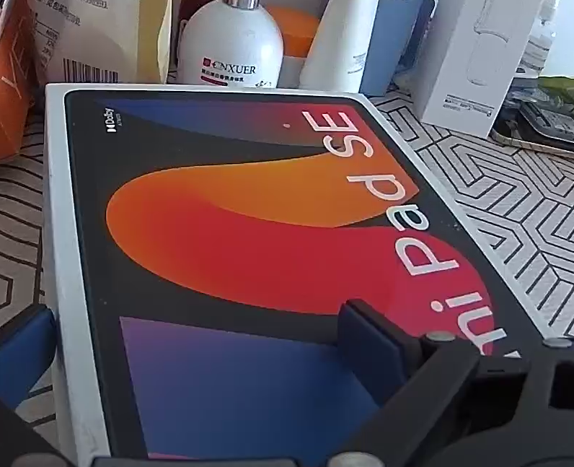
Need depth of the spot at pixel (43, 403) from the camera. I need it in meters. 0.204
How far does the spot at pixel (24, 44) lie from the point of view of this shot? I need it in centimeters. 32.0
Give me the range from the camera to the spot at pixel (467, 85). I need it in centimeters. 45.0
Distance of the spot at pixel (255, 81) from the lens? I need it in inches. 14.7
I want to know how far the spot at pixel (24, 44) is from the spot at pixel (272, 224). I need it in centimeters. 24.9
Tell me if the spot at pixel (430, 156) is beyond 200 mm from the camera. yep
